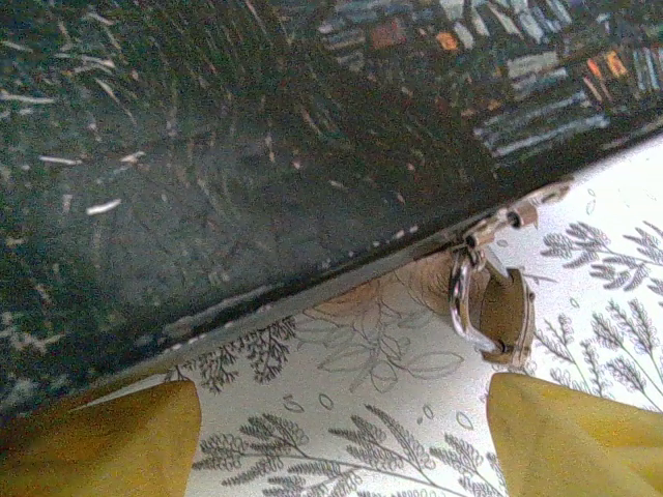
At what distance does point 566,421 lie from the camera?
68mm

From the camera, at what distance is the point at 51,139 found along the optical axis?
5.0cm

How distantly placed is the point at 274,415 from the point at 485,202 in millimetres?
96

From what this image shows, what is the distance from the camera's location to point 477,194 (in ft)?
0.20

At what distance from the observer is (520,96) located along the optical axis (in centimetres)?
6.4

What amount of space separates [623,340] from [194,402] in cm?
15.7

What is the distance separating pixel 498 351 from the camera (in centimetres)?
13.9

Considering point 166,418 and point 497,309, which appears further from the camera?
point 497,309

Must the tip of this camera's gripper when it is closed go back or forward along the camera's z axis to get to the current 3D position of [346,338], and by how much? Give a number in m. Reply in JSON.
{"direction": "forward", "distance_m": 0.041}

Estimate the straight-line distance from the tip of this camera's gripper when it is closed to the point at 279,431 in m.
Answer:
0.04

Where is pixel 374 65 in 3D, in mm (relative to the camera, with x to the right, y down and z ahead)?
(6, -28, 61)

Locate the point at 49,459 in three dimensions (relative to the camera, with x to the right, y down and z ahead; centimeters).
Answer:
(-4.6, 3.4, 6.4)

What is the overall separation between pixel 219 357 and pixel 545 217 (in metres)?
0.14

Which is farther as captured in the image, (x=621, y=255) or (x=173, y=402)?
(x=621, y=255)

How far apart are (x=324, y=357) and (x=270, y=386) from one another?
0.063 ft

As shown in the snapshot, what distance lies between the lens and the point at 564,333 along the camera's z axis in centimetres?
15.1

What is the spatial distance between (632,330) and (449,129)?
147mm

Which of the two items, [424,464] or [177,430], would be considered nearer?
[177,430]

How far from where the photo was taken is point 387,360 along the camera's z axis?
136mm

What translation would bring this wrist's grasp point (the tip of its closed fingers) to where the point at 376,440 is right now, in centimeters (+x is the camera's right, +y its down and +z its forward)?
(1.1, 2.7, 3.4)

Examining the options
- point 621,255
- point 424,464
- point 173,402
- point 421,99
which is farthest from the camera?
point 621,255

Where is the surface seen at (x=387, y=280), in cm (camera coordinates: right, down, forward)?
(1.9, 1.1, 14.3)

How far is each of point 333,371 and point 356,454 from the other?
2.6 cm

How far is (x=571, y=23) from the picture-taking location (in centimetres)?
6.9

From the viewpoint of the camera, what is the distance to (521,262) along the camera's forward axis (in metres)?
0.15

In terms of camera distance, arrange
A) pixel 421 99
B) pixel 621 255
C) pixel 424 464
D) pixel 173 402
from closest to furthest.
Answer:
pixel 421 99 < pixel 173 402 < pixel 424 464 < pixel 621 255

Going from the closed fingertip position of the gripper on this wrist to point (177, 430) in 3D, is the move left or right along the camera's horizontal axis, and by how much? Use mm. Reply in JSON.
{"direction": "left", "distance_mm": 35}
